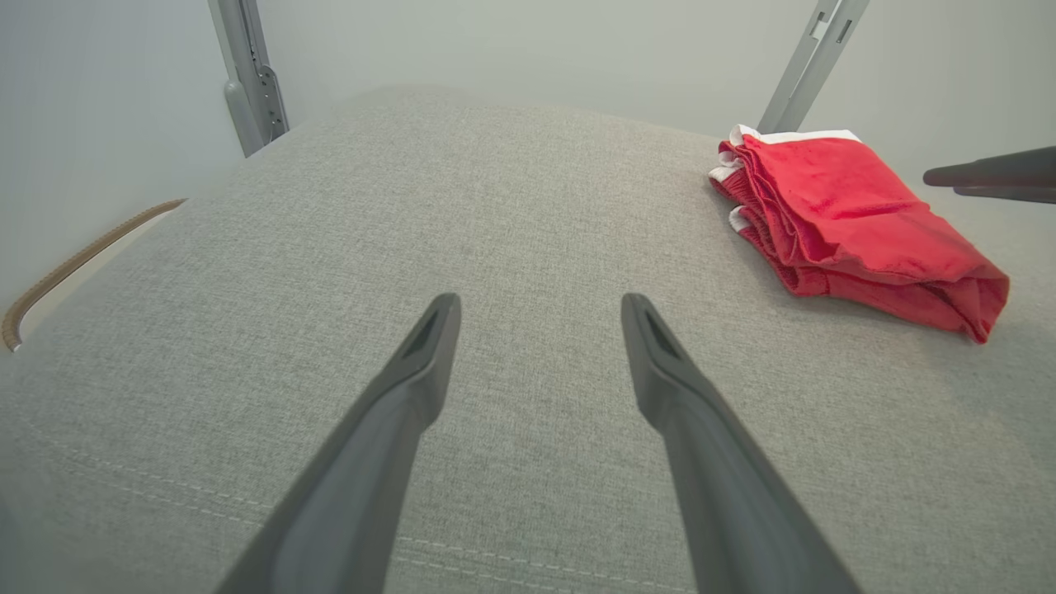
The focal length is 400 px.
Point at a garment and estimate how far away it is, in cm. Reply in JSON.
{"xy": [850, 223], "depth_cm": 25.6}
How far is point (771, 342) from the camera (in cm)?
22.9
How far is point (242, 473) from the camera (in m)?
0.16
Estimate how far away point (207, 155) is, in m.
0.66
